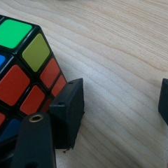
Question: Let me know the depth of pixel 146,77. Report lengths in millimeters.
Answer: 114 mm.

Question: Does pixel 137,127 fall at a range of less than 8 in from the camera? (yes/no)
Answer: Yes.

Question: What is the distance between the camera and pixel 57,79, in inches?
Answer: 3.5 in.

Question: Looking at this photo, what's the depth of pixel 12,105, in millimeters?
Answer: 70 mm.

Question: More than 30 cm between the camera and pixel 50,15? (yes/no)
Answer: No.

